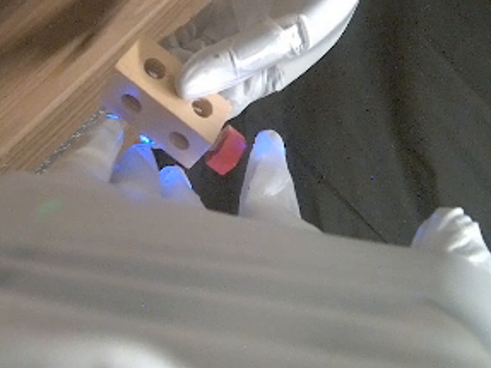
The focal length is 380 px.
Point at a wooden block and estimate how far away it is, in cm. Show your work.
Pixel: (177, 120)
Opposite edges: (117, 64), (216, 141)
Apparent size = √((216 - 117)² + (141 - 64)²) = 125 px
Physical size ≈ 6.5 cm
Distance = focal length · physical size / apparent size = 380 · 6.5 / 125 = 19.8 cm
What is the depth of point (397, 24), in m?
0.869
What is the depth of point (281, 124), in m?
0.769
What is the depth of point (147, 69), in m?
0.215
